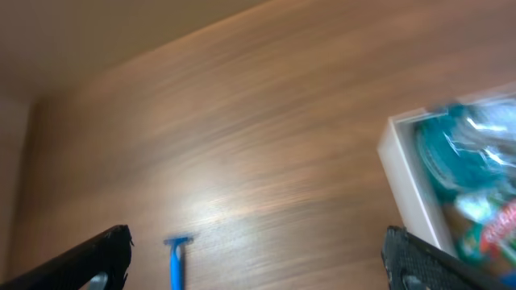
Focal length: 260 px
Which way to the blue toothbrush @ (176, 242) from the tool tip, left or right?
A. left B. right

A.

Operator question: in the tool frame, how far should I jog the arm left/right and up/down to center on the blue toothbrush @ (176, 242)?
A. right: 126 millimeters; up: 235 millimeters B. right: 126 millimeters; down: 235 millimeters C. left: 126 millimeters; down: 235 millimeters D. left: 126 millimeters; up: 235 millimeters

C.

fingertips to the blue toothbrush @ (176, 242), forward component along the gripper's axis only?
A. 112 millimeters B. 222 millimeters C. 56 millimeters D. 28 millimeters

B.

